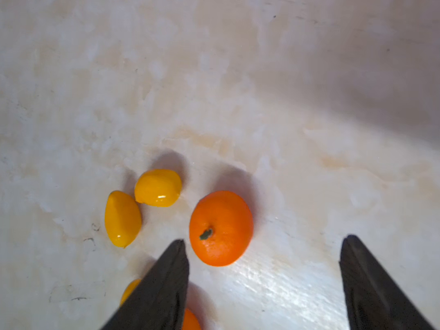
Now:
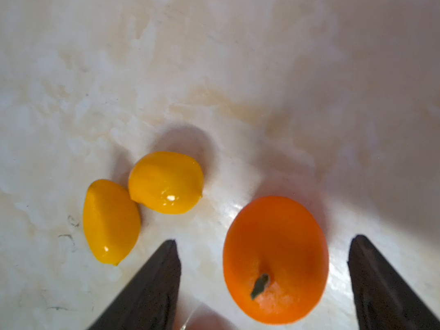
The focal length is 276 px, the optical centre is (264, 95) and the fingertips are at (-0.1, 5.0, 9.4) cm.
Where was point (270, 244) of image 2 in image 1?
[214, 213]
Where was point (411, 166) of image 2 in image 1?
[297, 166]
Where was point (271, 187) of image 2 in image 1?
[221, 186]
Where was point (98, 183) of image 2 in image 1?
[115, 192]
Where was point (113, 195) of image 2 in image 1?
[124, 199]
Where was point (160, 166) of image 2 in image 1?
[156, 176]
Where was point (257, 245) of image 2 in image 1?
[207, 214]
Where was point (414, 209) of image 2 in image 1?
[301, 192]
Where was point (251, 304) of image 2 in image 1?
[203, 250]
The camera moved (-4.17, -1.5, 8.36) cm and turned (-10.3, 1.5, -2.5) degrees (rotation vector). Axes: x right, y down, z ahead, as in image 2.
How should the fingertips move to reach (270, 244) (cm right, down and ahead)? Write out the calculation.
Same point in image 1: (214, 213)
Lens distortion: small
With the camera's turn undone = (214, 213) rotated by (10.3, -1.5, 2.5) degrees = (206, 156)
Shift in y = 156 - 244 = -88 px
Pixels from centre = 156 - 95 = 61 px
Depth = (focal length · move down - pixels from centre · move ahead) / shift = (276 · (-1.5) - 61 · 8.36) / (-88) = (-414 - 509.96) / (-88) = -923.96 / (-88) = 10.5 cm
Right of the camera ≈ 0.2 cm
Down from the camera ≈ 5.3 cm
Offset = (right, down, depth) - fingertips = (0.2, 5.3, 10.5) - (-0.1, 5.0, 9.4) = (0.3, 0.3, 1.1) cm
Would closing now pinch that exact spot? maybe
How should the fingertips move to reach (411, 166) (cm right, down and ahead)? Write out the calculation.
Same point in image 1: (297, 166)
Lens distortion: small
With the camera's turn undone = (297, 166) rotated by (10.3, -1.5, 2.5) degrees = (287, 116)
Shift in x = 287 - 411 = -124 px
Pixels from centre = 287 - 264 = 23 px
Depth = (focal length · move right - pixels from centre · move ahead) / shift = (276 · (-4.17) - 23 · 8.36) / (-124) = (-1150.92 - 192.28) / (-124) = -1343.2 / (-124) = 10.8 cm
Right of the camera ≈ 5.8 cm
Down from the camera ≈ 2.6 cm
Offset = (right, down, depth) - fingertips = (5.8, 2.6, 10.8) - (-0.1, 5.0, 9.4) = (5.9, -2.4, 1.4) cm
Would closing now pinch that exact spot? no
